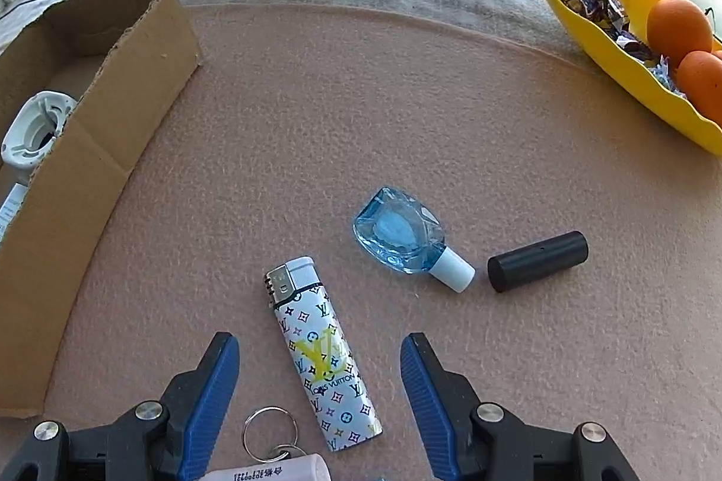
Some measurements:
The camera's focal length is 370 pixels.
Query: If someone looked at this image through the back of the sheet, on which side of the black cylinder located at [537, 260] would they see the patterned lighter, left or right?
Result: right
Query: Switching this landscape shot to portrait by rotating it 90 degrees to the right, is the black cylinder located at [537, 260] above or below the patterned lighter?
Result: below
